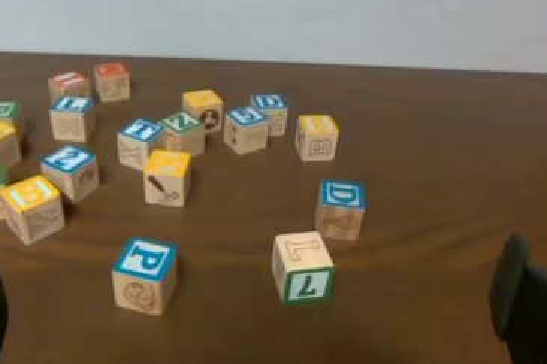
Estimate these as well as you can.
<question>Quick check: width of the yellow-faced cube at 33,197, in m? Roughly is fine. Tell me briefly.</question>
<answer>Best guess: 0.04 m.</answer>
